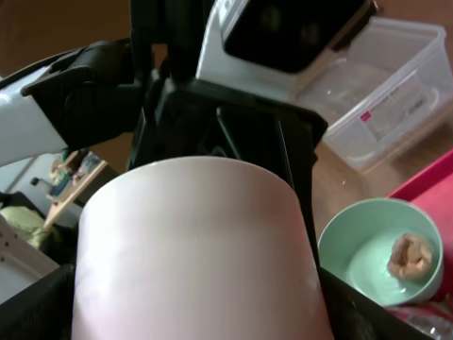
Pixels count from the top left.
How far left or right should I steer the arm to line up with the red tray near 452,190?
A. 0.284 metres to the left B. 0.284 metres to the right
B.
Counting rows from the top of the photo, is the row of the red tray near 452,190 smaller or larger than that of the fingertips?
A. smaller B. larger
A.
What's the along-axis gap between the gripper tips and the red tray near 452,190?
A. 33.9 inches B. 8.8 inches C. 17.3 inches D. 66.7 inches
B.
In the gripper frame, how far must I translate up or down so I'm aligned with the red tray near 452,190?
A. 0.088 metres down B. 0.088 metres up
A.
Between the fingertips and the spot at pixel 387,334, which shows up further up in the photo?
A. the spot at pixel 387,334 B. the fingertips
B.
